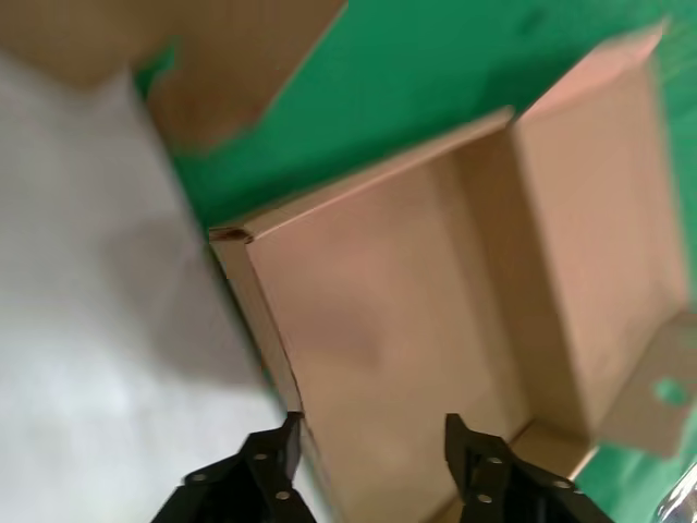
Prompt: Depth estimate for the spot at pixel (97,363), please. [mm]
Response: Around 202 millimetres.

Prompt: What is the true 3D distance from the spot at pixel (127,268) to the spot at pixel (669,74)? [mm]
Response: Around 456 millimetres.

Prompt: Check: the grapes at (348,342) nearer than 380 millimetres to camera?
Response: Not found.

